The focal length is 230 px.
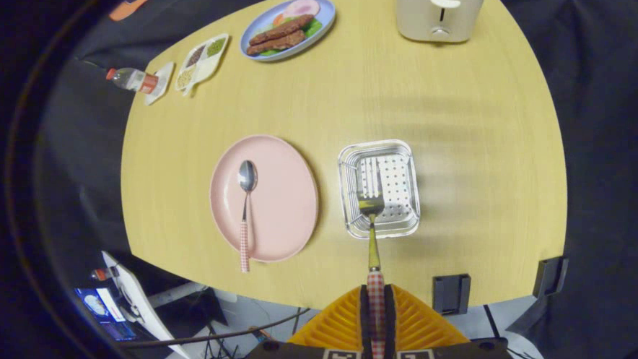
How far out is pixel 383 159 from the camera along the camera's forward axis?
0.295 metres

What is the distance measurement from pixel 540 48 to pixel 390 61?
46.7 cm

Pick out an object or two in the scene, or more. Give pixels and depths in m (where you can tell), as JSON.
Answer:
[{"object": "holder", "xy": [378, 189], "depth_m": 0.291}, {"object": "fork", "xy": [372, 228]}]

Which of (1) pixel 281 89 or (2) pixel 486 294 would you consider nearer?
(2) pixel 486 294

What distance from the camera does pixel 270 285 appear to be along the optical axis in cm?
36.0

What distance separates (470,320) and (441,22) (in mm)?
1337

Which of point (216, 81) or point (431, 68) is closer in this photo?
point (431, 68)

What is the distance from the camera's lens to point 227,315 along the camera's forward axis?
132.3 centimetres

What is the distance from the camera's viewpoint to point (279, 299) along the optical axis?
355 mm

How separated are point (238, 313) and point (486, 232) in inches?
64.89

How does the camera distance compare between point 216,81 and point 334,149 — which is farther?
point 216,81

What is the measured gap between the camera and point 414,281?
0.910 ft

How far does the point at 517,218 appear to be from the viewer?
0.233 m

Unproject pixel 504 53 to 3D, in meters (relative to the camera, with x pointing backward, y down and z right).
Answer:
(-0.247, -0.266, 0.297)

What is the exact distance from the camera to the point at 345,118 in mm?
333

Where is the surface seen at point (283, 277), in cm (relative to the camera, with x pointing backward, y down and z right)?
(-35.0, 18.1, -6.8)

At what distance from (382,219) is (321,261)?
12.0cm

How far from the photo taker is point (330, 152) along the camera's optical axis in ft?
1.099
